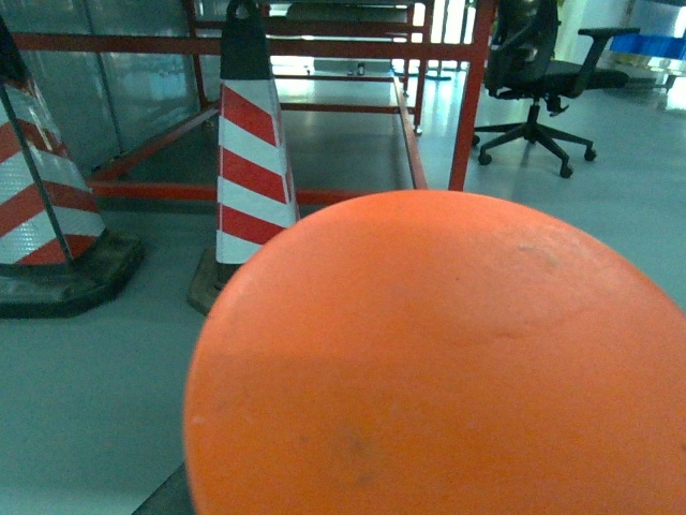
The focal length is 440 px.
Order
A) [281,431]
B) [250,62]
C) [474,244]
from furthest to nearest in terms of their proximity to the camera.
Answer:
[250,62], [474,244], [281,431]

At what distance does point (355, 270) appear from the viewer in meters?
0.085

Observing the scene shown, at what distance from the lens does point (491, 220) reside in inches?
3.84

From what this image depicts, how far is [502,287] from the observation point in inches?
3.26

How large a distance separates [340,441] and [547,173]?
2.176 m

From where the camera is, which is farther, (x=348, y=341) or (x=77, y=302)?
(x=77, y=302)

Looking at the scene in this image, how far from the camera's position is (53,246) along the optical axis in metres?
1.013

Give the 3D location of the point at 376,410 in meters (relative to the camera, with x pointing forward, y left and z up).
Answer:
(0.068, -0.004, -0.022)

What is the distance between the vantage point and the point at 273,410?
0.230ft

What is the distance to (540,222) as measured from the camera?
9.9 cm

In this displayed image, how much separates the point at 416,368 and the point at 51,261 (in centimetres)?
119.5

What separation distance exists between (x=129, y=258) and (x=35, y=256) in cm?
20.6

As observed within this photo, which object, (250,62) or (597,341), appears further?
(250,62)

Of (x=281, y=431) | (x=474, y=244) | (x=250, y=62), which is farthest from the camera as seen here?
(x=250, y=62)

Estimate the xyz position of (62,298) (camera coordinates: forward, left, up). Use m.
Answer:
(1.002, 0.665, -0.072)

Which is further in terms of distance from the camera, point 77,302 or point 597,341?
point 77,302

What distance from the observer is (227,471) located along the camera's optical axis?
0.217ft

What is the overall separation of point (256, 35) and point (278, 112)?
15.8 centimetres

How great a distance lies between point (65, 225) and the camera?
3.371 ft

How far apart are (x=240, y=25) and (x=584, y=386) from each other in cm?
98.5

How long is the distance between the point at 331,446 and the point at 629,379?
5.1 centimetres

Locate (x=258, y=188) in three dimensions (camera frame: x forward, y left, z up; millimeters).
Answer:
(992, 208, 183)

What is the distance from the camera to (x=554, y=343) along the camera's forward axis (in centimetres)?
7.5
